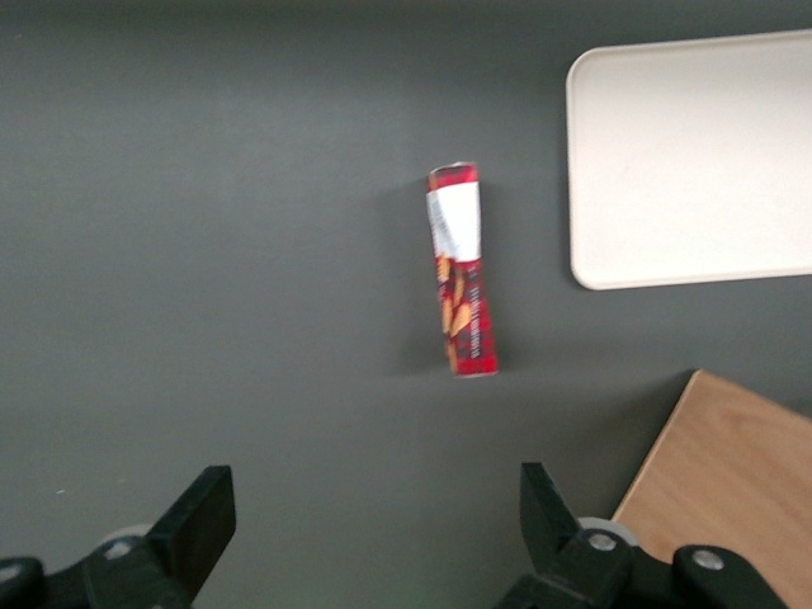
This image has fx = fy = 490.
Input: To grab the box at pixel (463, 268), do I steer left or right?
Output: right
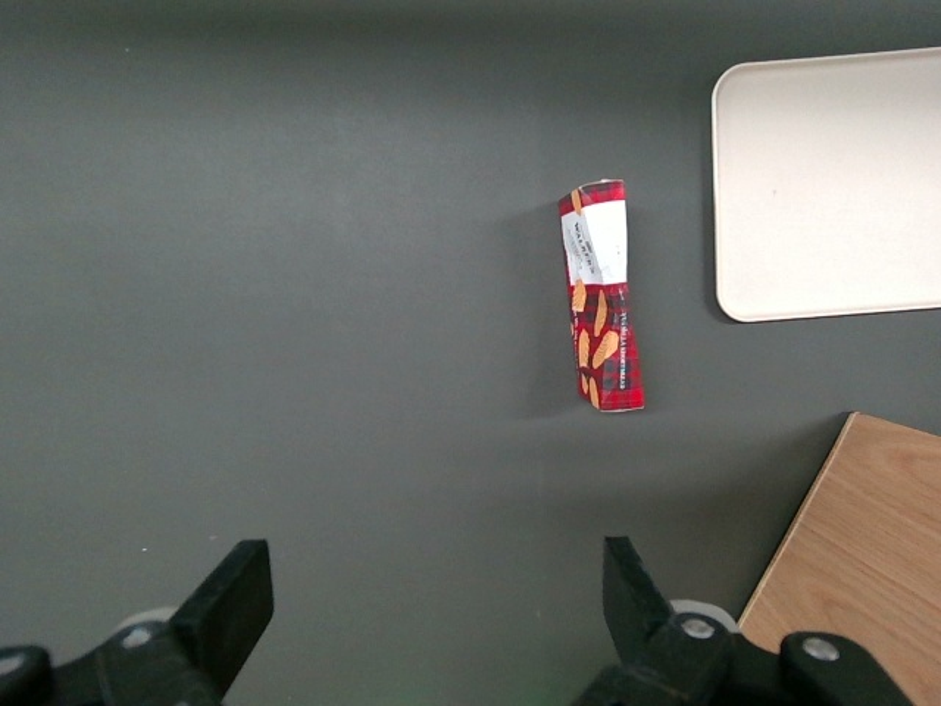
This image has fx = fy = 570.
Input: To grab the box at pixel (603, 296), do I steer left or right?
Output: right
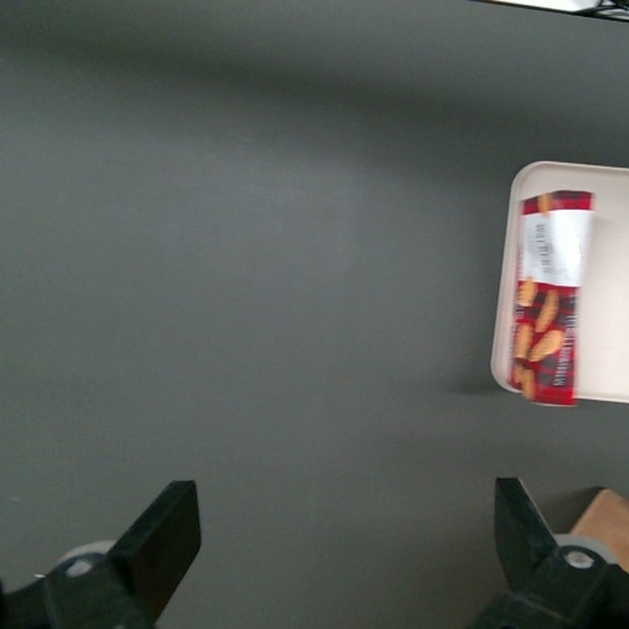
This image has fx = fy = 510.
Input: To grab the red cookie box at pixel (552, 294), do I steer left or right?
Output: right
